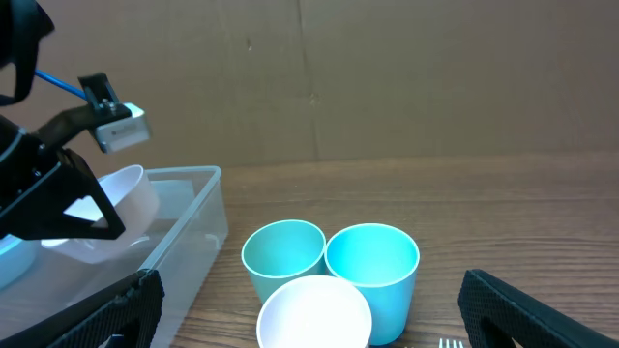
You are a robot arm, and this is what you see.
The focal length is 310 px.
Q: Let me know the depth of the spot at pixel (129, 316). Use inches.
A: 3.1 inches
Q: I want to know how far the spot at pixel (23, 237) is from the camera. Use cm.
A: 23.1 centimetres
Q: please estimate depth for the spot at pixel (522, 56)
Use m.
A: 0.494 metres
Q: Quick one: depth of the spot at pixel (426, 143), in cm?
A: 58.3 centimetres
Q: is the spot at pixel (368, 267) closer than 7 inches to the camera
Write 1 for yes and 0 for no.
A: 0
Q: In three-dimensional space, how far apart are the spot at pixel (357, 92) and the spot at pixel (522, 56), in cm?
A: 26.5 centimetres
